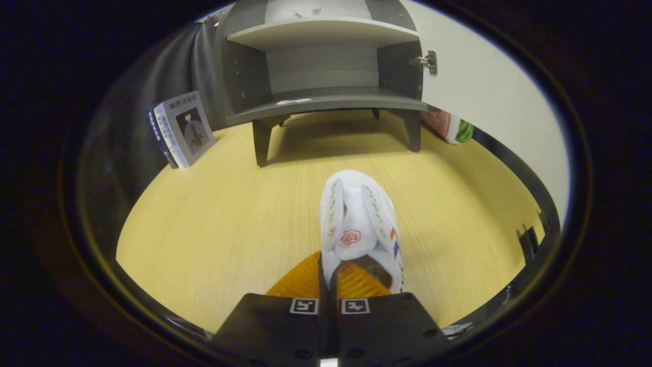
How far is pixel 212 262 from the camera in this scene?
0.501 ft

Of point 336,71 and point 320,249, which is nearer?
point 320,249

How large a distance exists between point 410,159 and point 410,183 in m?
0.089

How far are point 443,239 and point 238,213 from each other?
283mm

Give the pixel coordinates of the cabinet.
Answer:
(326, 92)

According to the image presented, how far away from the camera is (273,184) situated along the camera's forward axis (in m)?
0.272

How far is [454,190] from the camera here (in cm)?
22.7

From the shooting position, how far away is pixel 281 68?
357mm

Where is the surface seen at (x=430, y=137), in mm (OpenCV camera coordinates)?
(292, -175, 402)

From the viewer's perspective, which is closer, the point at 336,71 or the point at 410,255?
the point at 410,255

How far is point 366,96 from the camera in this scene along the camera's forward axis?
261 millimetres

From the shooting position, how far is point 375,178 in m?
0.267

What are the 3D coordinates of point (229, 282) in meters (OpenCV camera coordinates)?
(-0.112, 0.118, 0.134)

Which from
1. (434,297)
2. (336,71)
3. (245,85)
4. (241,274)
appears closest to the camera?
(434,297)

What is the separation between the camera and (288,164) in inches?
12.55

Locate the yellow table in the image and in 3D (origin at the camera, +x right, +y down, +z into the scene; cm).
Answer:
(204, 218), at (-20.7, 5.4, 21.3)

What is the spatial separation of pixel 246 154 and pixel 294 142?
12.6 centimetres

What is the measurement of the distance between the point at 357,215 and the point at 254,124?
256 millimetres

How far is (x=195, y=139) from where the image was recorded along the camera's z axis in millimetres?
358
